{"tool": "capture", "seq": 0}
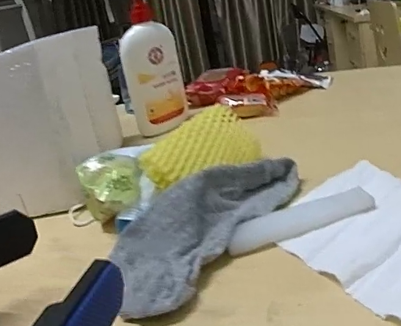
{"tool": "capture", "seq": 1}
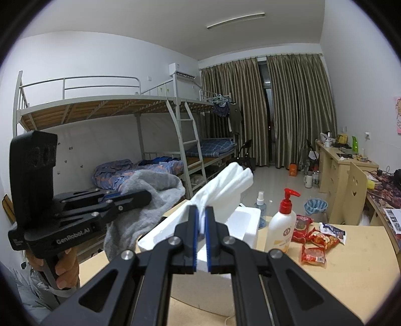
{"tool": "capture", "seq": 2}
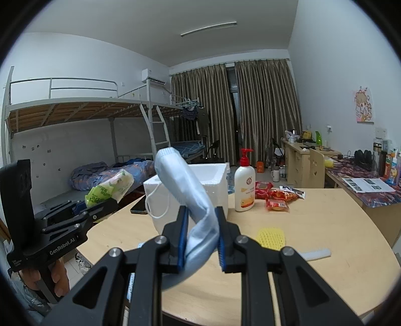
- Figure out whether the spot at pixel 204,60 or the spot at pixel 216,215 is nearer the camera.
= spot at pixel 216,215
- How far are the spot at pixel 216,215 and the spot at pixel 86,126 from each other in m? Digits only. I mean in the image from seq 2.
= 2.70
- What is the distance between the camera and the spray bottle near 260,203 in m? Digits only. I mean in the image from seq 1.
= 0.44
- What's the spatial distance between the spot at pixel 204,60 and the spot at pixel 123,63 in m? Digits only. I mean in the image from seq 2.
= 2.17
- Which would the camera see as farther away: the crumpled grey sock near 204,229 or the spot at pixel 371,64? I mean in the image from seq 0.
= spot at pixel 371,64
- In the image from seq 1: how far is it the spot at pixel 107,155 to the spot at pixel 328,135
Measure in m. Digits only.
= 3.96
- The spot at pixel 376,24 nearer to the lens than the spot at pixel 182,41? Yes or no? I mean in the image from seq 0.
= yes
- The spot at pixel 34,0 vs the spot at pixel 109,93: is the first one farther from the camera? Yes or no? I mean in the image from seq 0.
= yes
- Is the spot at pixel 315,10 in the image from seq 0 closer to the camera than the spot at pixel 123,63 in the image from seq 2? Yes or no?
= no
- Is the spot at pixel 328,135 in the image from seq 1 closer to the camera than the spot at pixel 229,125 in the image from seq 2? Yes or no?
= yes
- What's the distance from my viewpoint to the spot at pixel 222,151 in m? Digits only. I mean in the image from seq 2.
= 3.92
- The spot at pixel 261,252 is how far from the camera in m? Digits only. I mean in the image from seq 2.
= 0.06
